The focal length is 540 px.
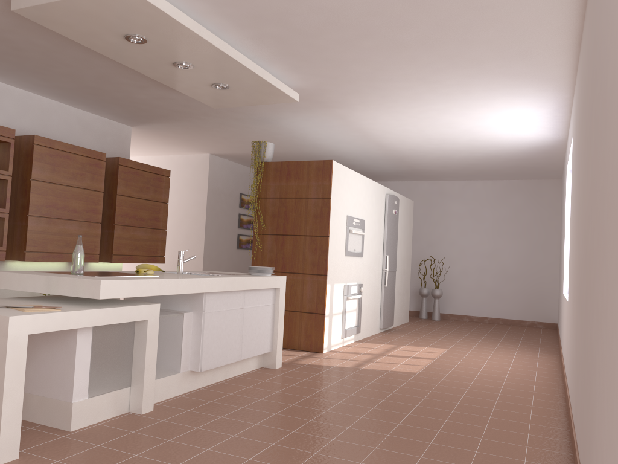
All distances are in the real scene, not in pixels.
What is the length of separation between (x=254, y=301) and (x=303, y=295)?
1343mm

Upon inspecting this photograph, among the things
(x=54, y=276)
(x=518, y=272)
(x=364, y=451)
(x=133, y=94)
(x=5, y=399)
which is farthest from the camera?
(x=518, y=272)

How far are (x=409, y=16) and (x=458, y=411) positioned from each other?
2.58 m

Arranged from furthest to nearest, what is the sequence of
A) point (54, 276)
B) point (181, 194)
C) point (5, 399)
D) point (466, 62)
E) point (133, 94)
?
1. point (181, 194)
2. point (133, 94)
3. point (466, 62)
4. point (54, 276)
5. point (5, 399)

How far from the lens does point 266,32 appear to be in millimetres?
3682

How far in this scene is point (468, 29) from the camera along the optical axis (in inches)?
136

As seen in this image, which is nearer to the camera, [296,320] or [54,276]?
[54,276]

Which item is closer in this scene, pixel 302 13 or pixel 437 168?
pixel 302 13

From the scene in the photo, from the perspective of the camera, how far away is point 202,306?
12.2ft

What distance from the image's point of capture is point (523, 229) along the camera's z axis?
9166mm

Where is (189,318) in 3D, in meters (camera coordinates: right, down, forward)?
(-0.83, 0.60, 3.71)

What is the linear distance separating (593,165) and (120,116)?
536 centimetres

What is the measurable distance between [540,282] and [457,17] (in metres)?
6.79

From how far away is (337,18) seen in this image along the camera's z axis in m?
3.41

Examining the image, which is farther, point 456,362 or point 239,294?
point 456,362

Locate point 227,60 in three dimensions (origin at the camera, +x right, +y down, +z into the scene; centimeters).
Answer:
(-59, -124, 385)

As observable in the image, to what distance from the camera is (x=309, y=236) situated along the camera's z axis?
18.5 ft

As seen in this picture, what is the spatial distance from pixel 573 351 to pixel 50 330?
3021mm

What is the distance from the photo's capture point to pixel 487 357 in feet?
18.8

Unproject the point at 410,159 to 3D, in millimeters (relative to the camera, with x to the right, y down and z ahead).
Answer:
(1509, -1070, 7943)

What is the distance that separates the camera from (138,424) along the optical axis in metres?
2.97

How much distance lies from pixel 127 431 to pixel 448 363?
3402mm

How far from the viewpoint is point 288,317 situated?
567cm
